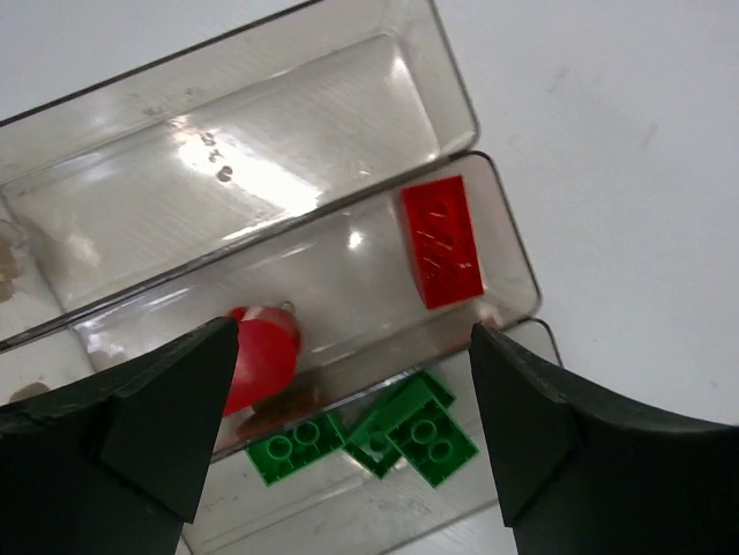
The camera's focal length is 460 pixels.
**What is the distance between the camera and the thing near <262, 353>?**
It's roughly 0.215 m from the lens.

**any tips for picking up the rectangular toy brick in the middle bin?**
grip it gently by its two long sides and lift straight up so you don't bump the bin walls.

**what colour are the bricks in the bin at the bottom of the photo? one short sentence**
the bricks in the bottom bin are green.

**Work out how far the thing near <442, 242> is from the camera's viewpoint.**
I'd say 0.233 m.

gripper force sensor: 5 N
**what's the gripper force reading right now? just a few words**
it's reading 5 N

**Looking at this photo, what's the depth of the tray near <231, 174>?**
Estimated at 0.240 m.

**What width must the gripper clear to close on the thing near <442, 242>?**
0.035 m, roughly.

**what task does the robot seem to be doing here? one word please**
sorting

